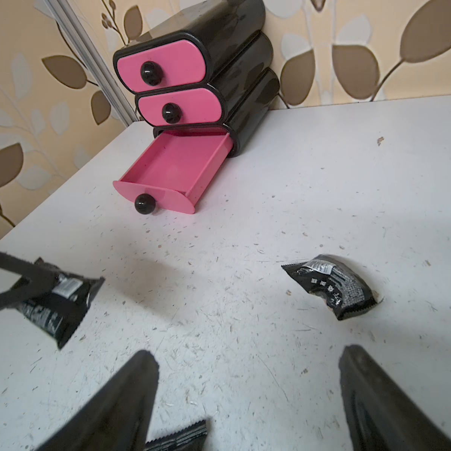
1. Facing the lens head-on, would the black cookie packet at column 326, row 279 be off to your right or left?
left
2. Which side of the image centre is crowded by the black cookie packet at column 326, row 279, left or right?
right
